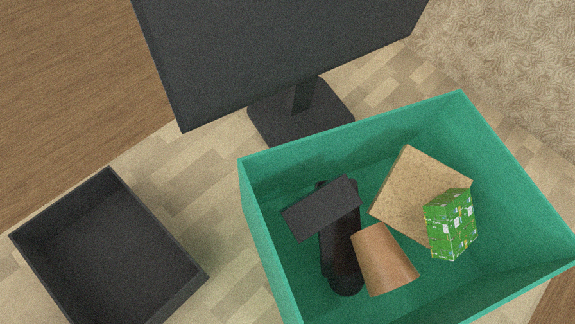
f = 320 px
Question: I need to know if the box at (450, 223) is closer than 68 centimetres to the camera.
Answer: Yes

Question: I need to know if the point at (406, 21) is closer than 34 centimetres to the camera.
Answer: No

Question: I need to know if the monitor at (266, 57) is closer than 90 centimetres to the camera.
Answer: Yes

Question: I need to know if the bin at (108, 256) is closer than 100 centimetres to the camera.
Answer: Yes

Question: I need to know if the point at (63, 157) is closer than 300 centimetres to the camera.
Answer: Yes

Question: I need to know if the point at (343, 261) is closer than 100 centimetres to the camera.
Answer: Yes

